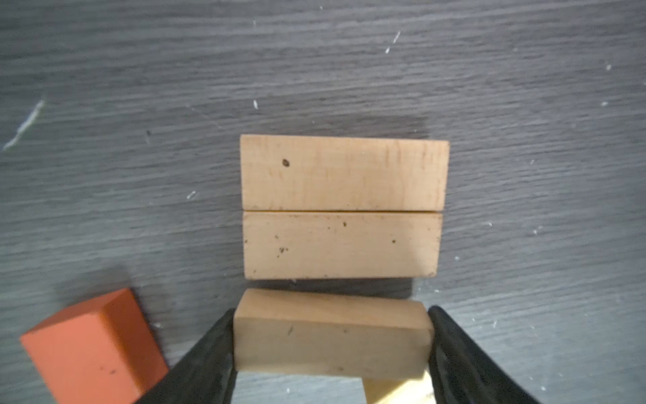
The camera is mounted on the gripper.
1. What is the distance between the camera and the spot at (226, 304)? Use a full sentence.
The estimated depth of the spot at (226, 304) from the camera is 9.9 cm.
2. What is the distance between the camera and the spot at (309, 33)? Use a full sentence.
The estimated depth of the spot at (309, 33) from the camera is 8.7 cm.
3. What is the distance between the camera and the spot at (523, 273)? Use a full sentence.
The estimated depth of the spot at (523, 273) from the camera is 11.2 cm.
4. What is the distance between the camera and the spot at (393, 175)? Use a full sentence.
The estimated depth of the spot at (393, 175) from the camera is 8.4 cm.
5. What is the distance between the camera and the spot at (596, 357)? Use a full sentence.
The estimated depth of the spot at (596, 357) from the camera is 12.3 cm.
